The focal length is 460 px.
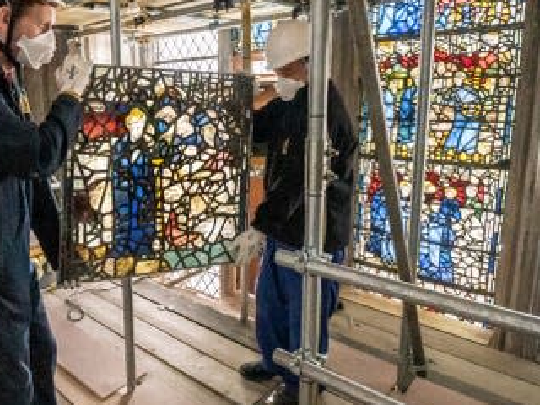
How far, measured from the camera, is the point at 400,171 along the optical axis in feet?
12.3

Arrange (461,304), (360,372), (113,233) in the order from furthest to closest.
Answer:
(360,372) → (113,233) → (461,304)

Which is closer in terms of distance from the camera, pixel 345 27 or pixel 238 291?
pixel 345 27

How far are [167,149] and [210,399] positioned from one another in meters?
1.43

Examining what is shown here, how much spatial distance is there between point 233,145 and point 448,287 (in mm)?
2160

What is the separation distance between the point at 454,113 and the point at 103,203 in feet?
8.37

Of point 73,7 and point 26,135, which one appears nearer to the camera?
point 26,135

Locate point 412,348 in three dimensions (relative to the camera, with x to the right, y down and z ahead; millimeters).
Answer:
(798, 838, 2799)

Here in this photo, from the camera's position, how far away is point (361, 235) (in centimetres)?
401

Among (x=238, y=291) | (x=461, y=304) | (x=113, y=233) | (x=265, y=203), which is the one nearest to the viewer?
(x=461, y=304)

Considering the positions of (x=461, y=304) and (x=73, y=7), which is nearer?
(x=461, y=304)

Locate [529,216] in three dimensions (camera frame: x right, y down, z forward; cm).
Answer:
(156, 8, 305)

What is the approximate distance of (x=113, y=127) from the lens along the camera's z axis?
192 cm

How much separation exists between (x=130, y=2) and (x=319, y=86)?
2.14m

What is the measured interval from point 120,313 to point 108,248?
168 cm

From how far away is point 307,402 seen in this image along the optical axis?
1717mm

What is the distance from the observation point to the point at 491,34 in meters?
3.19

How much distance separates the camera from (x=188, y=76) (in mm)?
2071

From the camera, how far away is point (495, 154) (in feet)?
10.8

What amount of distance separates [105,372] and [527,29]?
3.30 m

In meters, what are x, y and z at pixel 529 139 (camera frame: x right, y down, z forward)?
(1.54, -0.39, 3.01)

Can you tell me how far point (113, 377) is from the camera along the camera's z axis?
2.73 m

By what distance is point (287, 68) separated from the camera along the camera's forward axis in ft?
7.81
